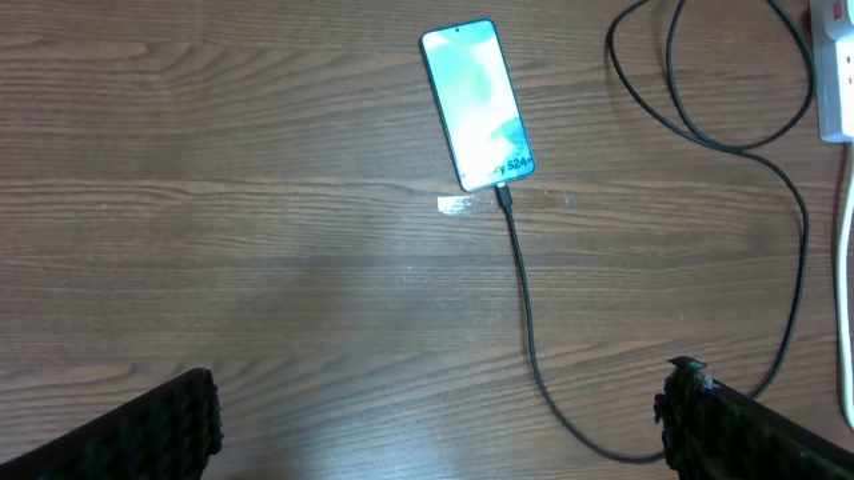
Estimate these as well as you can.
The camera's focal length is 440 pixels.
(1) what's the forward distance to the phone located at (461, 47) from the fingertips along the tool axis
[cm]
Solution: 38.2 cm
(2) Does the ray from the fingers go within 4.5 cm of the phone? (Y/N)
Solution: N
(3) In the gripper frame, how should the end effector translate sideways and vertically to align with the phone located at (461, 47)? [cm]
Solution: 3.1 cm to the right, then 5.6 cm up
